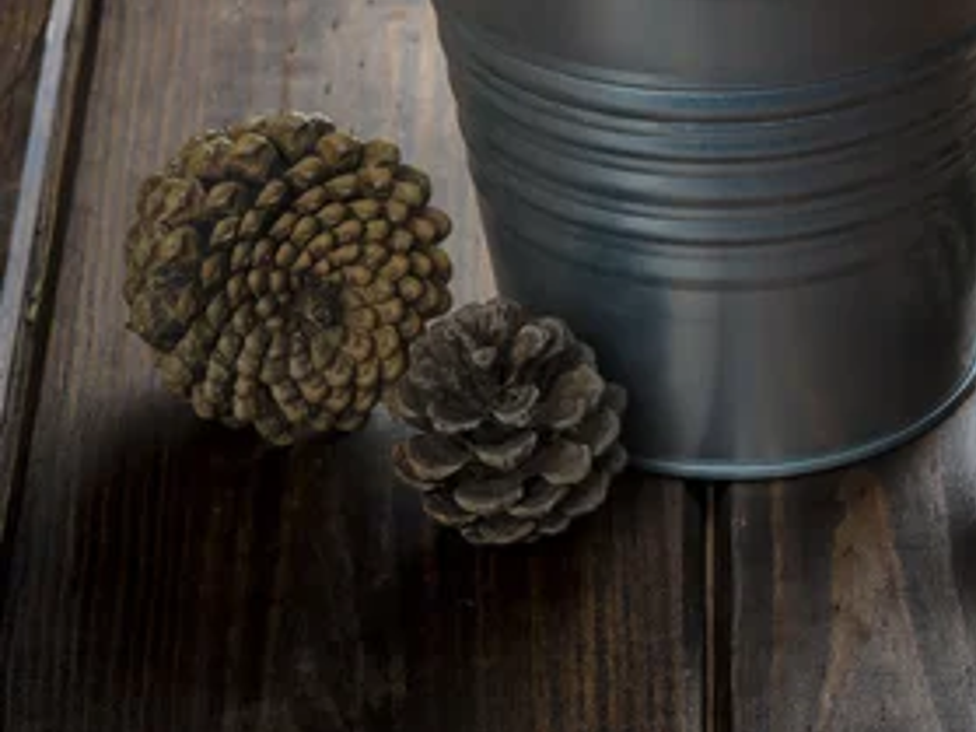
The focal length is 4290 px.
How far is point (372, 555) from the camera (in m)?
0.94
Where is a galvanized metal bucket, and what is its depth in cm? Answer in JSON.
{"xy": [746, 180], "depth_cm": 90.0}
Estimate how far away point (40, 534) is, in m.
0.95
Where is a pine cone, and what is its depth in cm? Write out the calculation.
Pixel: (285, 274)
Endpoints: (180, 390), (397, 148)
Span in pixels = √((397 - 180)² + (390 - 148)²) = 325 px
Physical span ≈ 7.2 cm
Depth = focal length × physical span / span in pixels = 4290 × 7.2 / 325 = 95.0 cm
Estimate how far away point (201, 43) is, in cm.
107.5
